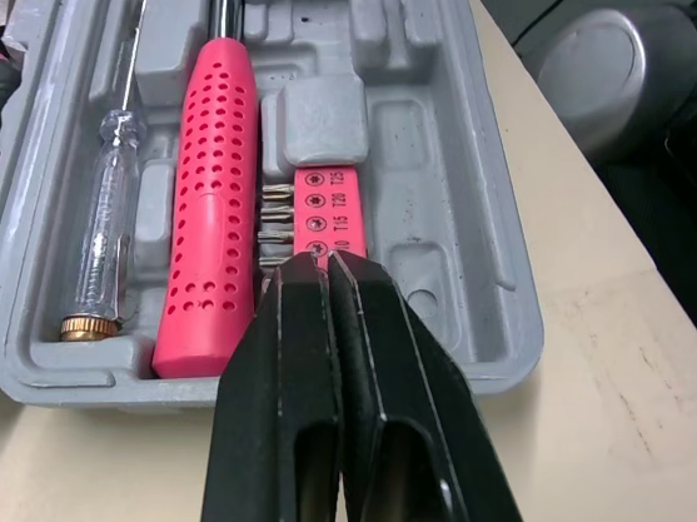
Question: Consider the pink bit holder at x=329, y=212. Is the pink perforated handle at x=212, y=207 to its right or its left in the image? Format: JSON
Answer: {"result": "left"}

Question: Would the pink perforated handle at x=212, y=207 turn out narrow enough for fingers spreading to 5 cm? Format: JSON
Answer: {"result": true}

